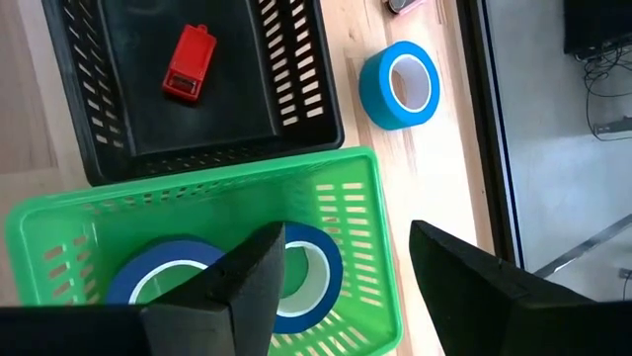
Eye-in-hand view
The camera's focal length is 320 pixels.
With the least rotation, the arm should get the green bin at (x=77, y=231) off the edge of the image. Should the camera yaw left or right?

right

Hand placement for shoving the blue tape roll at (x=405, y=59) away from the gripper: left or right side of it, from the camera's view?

left

